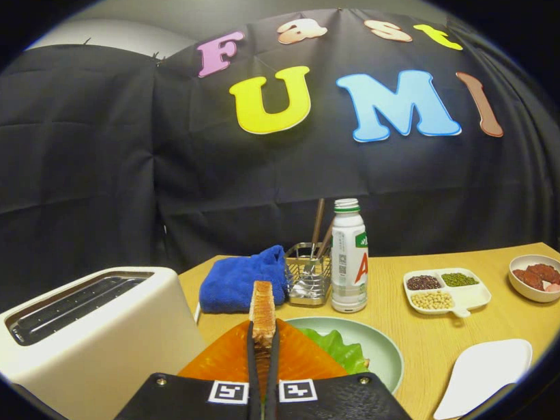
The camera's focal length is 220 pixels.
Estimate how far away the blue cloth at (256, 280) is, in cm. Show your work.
Actual size ≈ 17.4 cm
Edges: (199, 295), (290, 272)
Size in the image = √((290 − 199)² + (295 − 272)²) = 94 px
Depth = focal length × actual size / size in the image = 220 × 17.4 / 94 = 40.7 cm
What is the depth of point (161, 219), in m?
1.006
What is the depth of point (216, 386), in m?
0.063
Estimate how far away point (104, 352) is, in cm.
8.5
